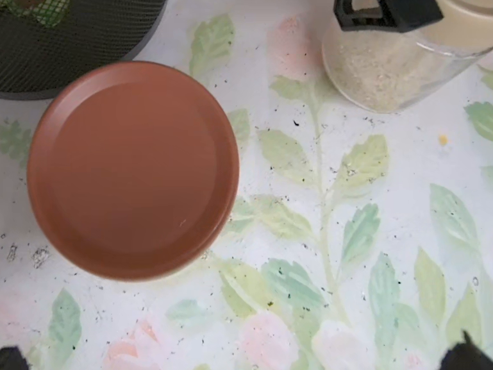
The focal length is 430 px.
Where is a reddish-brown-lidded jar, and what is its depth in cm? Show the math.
Position in the image: (133, 168)
Edge pixels: (33, 140), (234, 202)
Size in pixels = √((234 − 33)² + (202 − 140)²) = 210 px
Real size ≈ 7.9 cm
Distance = focal length × real size ÷ size in pixels = 430 × 7.9 ÷ 210 = 16.2 cm
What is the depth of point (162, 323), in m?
0.260
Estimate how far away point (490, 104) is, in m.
0.331
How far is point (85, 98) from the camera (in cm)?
17.1
